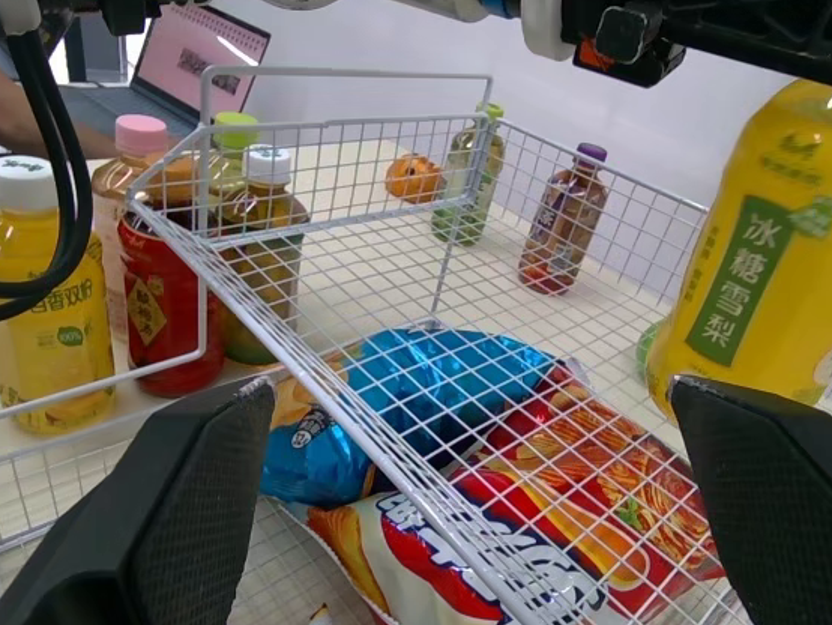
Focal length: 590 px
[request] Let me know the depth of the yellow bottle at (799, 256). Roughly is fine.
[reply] 163 mm
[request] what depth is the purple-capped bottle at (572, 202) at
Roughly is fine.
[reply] 574 mm
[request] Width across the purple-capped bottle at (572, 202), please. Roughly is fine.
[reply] 61 mm
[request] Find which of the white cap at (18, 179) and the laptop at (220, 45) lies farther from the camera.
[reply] The laptop
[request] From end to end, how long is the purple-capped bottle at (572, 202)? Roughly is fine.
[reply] 153 mm
